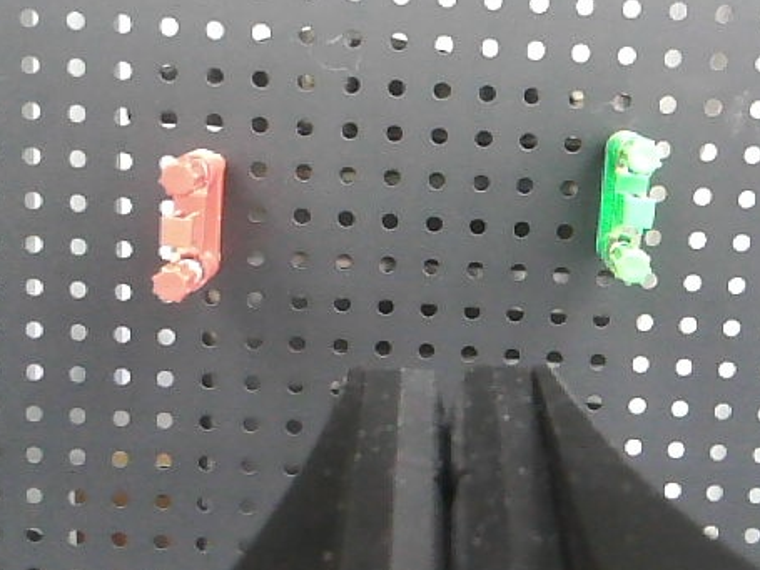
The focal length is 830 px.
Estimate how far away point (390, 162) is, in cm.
30.6
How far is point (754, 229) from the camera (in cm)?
30.9
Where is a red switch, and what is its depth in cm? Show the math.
Location: (192, 176)
Endpoints: (186, 296), (193, 150)
Span in the image = √((193 - 186)² + (296 - 150)²) = 146 px
Physical span ≈ 4.9 cm
Depth = focal length × physical span / span in the image = 830 × 4.9 / 146 = 27.9 cm
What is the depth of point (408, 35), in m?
0.30
